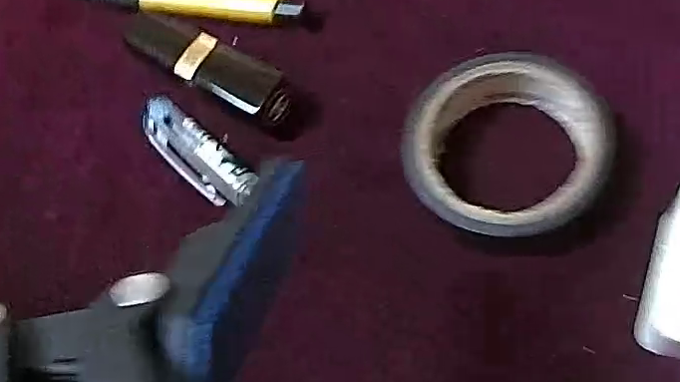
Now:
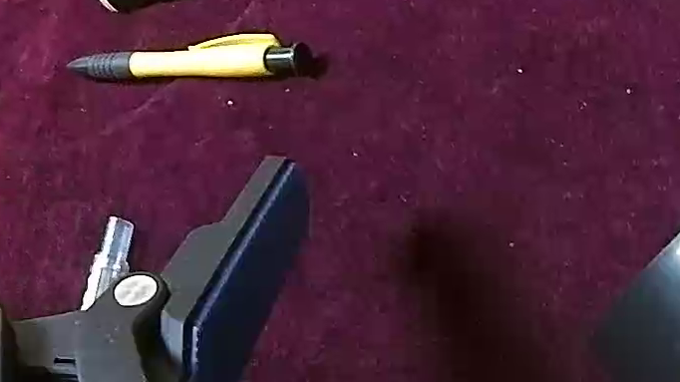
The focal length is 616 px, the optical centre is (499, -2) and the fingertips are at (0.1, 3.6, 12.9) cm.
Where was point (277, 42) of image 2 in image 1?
out of view
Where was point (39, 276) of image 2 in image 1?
[26, 174]
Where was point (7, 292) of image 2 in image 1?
out of view
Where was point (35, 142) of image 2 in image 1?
[24, 50]
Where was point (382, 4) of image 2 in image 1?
out of view
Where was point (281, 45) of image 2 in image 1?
[289, 2]
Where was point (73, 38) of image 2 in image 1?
out of view
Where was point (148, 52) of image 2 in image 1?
out of view
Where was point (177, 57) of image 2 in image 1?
out of view
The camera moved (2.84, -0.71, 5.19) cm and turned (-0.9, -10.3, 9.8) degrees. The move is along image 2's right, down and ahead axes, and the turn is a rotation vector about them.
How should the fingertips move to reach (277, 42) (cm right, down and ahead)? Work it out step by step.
Match in image 1: out of view, so can't triangulate
Estimated depth ≈ 17.7 cm
Right of the camera ≈ -6.7 cm
Down from the camera ≈ 1.3 cm
From the fingertips = (right, down, depth) - fingertips = (-6.7, 1.3, 17.7) - (0.1, 3.6, 12.9) = (-6.8, -2.3, 4.8) cm
Would the fingertips close on that exact spot? no
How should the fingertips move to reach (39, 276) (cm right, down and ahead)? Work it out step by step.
Match in image 1: (26, 174)
Lens distortion: too large to triangulate
Estimated depth ≈ 15.2 cm
Right of the camera ≈ -15.9 cm
Down from the camera ≈ 9.6 cm
From the fingertips = (right, down, depth) - fingertips = (-15.9, 9.6, 15.2) - (0.1, 3.6, 12.9) = (-16.0, 6.0, 2.3) cm
Would the fingertips close on that exact spot? no
